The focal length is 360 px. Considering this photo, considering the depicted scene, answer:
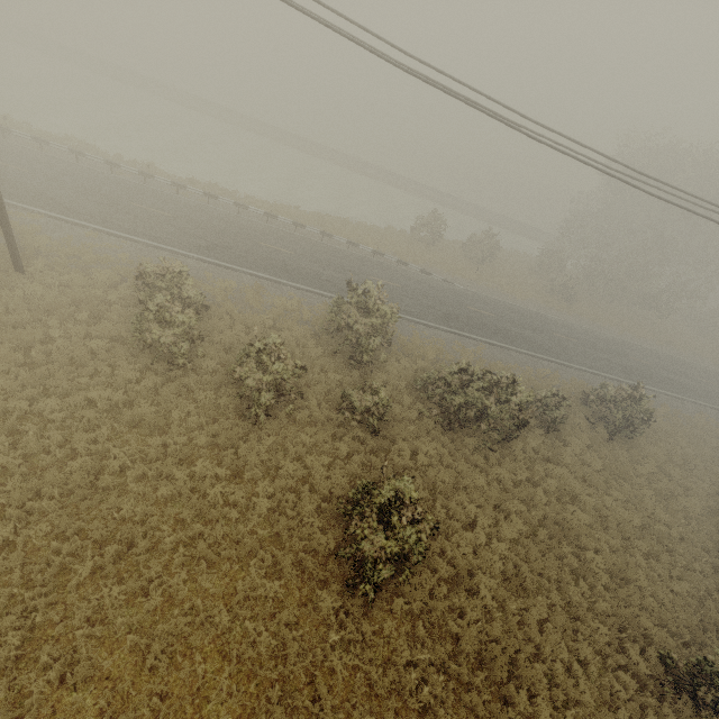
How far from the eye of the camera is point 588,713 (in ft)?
30.3

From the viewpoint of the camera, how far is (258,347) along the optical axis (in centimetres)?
1185

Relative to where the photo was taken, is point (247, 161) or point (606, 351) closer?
point (606, 351)

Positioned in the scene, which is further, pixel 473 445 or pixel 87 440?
pixel 473 445

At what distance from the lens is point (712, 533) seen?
51.8ft

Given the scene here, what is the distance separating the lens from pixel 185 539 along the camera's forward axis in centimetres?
925

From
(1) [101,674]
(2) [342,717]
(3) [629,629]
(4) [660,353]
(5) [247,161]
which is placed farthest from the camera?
(5) [247,161]

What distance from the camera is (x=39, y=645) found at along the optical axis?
7.18m

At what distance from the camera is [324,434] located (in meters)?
13.0

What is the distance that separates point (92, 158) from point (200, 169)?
10.1m

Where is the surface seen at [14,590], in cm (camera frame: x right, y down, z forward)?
(-709, 474, 738)

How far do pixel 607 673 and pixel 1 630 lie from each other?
48.4 feet

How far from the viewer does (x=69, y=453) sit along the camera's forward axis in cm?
1001

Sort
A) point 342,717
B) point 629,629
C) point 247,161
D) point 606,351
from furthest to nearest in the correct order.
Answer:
1. point 247,161
2. point 606,351
3. point 629,629
4. point 342,717

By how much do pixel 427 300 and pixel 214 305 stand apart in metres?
13.7

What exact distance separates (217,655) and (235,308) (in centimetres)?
1295

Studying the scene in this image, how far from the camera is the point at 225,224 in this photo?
2292 cm

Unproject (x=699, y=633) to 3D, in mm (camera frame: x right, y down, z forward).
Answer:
(11056, 8899, 11695)
